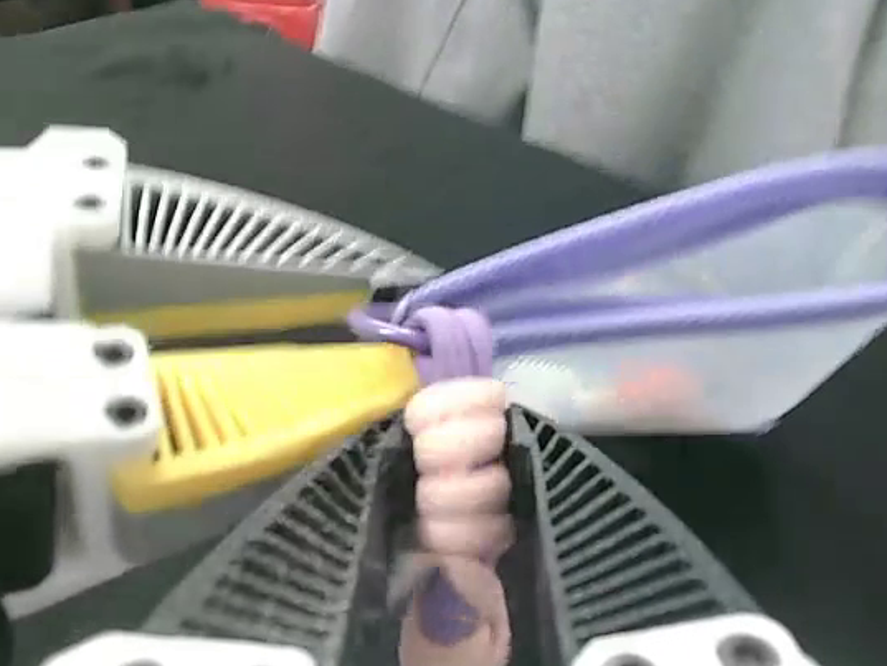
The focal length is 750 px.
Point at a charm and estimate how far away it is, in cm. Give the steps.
Location: (458, 468)
Edges: (418, 537), (511, 538)
Apparent size = sqrt((511 - 418)**2 + (538 - 537)**2) = 93 px
Real size ~ 1.5 cm
Distance = focal length * real size / apparent size = 750 * 1.5 / 93 = 12.1 cm
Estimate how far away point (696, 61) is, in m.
0.619
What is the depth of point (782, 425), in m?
0.319
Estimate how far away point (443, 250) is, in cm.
40.1
